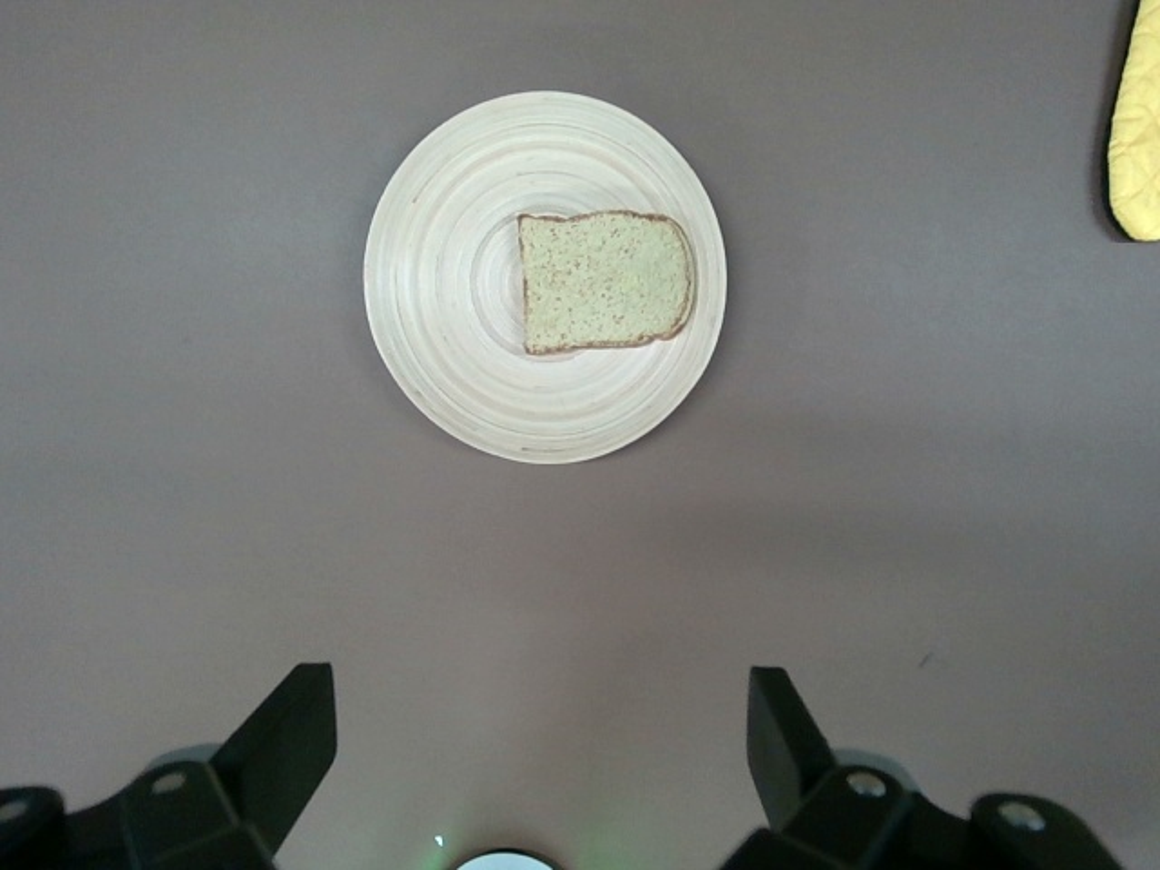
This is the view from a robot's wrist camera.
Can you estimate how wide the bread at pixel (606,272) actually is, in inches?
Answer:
Probably around 5.6 inches.
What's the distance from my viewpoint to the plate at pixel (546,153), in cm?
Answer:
That's 58.4 centimeters.
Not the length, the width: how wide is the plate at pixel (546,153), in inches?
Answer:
It's about 11.8 inches across.
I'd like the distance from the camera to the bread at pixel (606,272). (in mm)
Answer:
Its depth is about 587 millimeters.
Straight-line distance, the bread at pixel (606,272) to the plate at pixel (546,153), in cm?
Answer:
Close to 11.1 centimeters.
